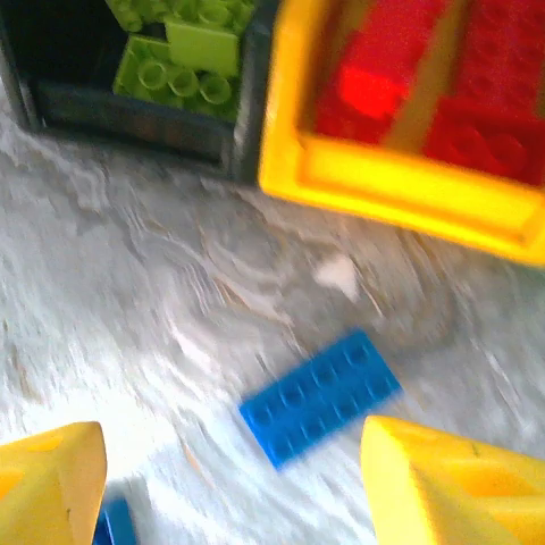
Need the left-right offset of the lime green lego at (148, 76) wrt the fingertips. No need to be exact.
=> Left by 4cm
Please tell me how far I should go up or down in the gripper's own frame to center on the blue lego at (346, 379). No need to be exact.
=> Down by 5cm
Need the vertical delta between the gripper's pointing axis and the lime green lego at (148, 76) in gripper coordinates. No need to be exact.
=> Up by 7cm
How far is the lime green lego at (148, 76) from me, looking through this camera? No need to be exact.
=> 21cm
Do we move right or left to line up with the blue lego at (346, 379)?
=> Right
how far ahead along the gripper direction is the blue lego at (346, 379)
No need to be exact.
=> 8cm
